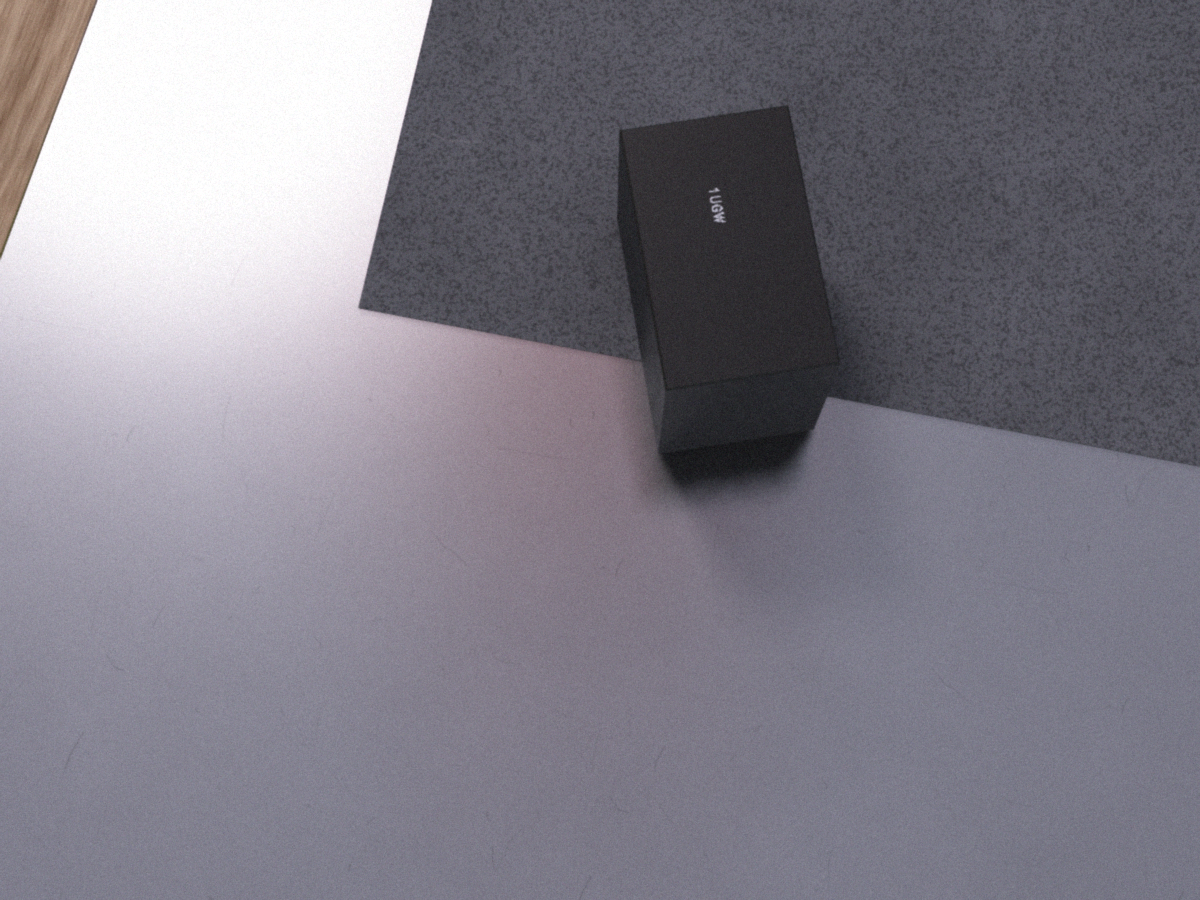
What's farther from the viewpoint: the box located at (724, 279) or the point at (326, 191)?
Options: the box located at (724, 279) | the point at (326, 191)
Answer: the point at (326, 191)
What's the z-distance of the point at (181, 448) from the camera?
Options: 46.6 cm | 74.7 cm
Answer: 74.7 cm
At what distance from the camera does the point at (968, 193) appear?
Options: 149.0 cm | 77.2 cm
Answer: 77.2 cm
